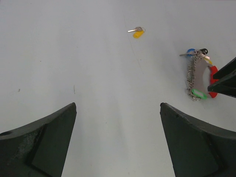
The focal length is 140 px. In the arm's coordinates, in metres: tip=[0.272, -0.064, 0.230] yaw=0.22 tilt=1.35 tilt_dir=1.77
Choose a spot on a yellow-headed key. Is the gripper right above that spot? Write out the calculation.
Yellow-headed key: pixel (138, 33)
Spot straight below the gripper: (109, 138)
Error right in the image ≈ 0.093 m
Error up in the image ≈ 0.349 m
Image right, in the arm's axes = (cos(yaw), sin(yaw)) = (cos(0.22), sin(0.22)) = (0.976, 0.218)
Image up, in the arm's axes = (-sin(yaw), cos(yaw)) = (-0.218, 0.976)
Move = error right × image right + error up × image up = 0.093 × (0.976, 0.218) + 0.349 × (-0.218, 0.976) = (0.015, 0.361) m
Target = tip + move = (0.272, -0.064) + (0.015, 0.361) = (0.287, 0.297) m
Distance to move = √(0.015² + 0.361²) = 0.361 m
Lined up (within 0.02 m)? 0.361 ≥ 0.02, so no
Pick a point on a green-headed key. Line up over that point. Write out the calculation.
Green-headed key: pixel (199, 94)
Spot straight below the gripper: (109, 138)
Error right in the image ≈ 0.263 m
Error up in the image ≈ 0.126 m
Image right, in the arm's axes = (cos(yaw), sin(yaw)) = (cos(0.22), sin(0.22)) = (0.976, 0.218)
Image up, in the arm's axes = (-sin(yaw), cos(yaw)) = (-0.218, 0.976)
Move = error right × image right + error up × image up = 0.263 × (0.976, 0.218) + 0.126 × (-0.218, 0.976) = (0.229, 0.180) m
Target = tip + move = (0.272, -0.064) + (0.229, 0.180) = (0.501, 0.116) m
Distance to move = √(0.229² + 0.180²) = 0.291 m
Lined up already (within 0.02 m)? 0.291 ≥ 0.02, so no
